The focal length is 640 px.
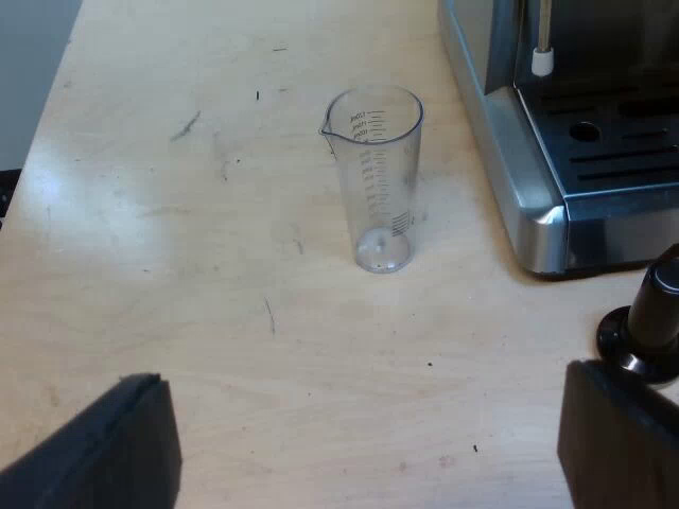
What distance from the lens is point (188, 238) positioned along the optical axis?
0.453 meters

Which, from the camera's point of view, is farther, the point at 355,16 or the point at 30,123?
the point at 30,123

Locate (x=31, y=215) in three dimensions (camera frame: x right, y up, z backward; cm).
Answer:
(-23.4, 4.1, -47.9)

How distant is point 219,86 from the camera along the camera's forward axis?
22.24 inches

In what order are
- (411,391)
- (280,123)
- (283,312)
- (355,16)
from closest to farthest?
1. (411,391)
2. (283,312)
3. (280,123)
4. (355,16)

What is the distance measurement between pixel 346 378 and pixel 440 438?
64 mm

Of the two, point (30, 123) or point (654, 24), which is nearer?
point (654, 24)

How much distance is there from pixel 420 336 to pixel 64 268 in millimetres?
248

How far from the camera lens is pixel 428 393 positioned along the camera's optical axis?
0.362 metres

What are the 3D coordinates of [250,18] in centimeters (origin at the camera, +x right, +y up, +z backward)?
(-9.5, 24.7, -63.3)

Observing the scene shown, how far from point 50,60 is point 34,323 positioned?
1.065m

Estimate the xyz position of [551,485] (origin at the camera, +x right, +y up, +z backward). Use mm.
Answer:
(102, -108, -325)

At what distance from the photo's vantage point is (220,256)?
1.445 feet

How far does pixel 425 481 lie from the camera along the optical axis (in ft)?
1.086

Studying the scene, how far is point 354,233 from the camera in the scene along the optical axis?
40.5 centimetres

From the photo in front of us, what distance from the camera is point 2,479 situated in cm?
8.2

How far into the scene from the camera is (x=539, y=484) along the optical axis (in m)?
0.326

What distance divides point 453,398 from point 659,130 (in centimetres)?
21.1

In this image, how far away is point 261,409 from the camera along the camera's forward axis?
0.364 meters

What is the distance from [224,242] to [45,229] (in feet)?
0.443

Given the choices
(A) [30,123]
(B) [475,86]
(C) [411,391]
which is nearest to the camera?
(C) [411,391]

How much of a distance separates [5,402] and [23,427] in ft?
0.076
